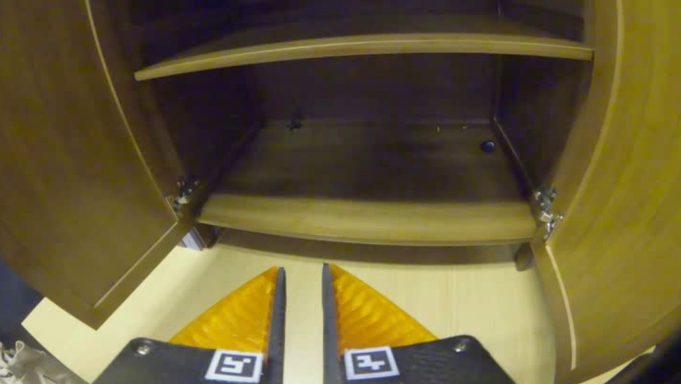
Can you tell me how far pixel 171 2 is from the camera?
312 millimetres

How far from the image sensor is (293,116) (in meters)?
0.720

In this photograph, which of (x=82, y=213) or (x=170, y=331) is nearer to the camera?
(x=82, y=213)

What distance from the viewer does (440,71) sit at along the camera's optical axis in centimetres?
58.0

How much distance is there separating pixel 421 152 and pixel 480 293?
0.328 metres

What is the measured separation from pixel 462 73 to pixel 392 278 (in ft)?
1.587

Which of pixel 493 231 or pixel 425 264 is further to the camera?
pixel 425 264

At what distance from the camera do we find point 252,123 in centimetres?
67.0

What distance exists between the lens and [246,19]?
0.495 metres

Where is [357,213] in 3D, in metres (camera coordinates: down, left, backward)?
(0.039, -0.027, -0.479)

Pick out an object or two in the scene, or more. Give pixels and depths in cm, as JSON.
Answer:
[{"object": "pale counter", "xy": [442, 308], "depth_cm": 43.2}, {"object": "shoe cabinet", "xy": [356, 175], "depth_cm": 55.7}]

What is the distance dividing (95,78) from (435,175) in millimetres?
552

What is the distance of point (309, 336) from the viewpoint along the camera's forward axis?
41.9 centimetres

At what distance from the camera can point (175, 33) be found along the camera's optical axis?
341 millimetres

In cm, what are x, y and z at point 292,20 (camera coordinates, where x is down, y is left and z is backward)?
(-35.8, 8.2, -47.6)

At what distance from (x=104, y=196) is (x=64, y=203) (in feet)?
0.202

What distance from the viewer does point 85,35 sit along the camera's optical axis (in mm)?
202
